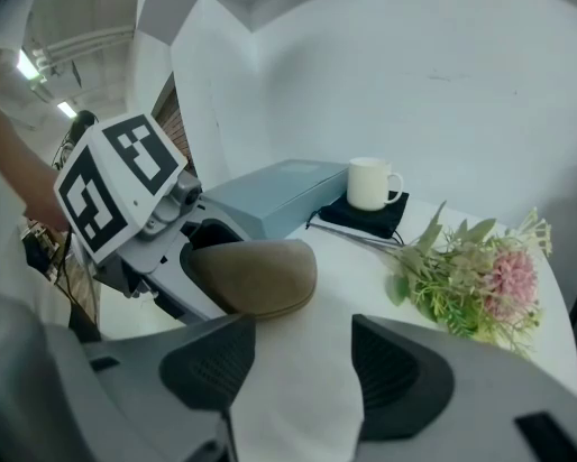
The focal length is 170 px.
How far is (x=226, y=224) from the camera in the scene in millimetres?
203

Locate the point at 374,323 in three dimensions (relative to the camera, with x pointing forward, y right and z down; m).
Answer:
(0.077, 0.045, 0.049)

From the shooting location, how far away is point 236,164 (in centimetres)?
58.9

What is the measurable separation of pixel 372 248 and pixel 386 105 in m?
0.36

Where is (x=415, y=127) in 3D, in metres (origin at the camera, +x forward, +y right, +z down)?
(0.303, 0.299, -0.249)

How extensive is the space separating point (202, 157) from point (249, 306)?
2.558 feet

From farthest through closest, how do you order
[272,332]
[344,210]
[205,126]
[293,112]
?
[205,126] > [293,112] > [344,210] > [272,332]

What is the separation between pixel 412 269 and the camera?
0.16 meters

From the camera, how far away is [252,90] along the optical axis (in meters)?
0.51

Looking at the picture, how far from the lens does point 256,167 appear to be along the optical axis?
642 millimetres

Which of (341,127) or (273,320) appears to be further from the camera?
(341,127)

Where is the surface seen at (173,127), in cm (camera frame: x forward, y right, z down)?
(138.0, -116.9, -103.9)

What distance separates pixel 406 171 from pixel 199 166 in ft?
2.89

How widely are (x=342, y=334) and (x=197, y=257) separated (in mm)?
166

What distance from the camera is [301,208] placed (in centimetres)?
29.7

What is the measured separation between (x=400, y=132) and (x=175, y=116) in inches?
70.21

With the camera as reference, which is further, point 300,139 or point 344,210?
point 300,139

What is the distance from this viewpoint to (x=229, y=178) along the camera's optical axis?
606mm

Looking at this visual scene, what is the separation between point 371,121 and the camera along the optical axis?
36.7 cm

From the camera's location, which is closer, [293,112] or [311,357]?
[311,357]

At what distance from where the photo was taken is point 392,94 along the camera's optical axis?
0.30 metres

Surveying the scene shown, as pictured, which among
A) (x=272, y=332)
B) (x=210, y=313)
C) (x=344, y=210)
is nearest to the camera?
(x=210, y=313)

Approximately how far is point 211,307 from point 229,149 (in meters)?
0.57
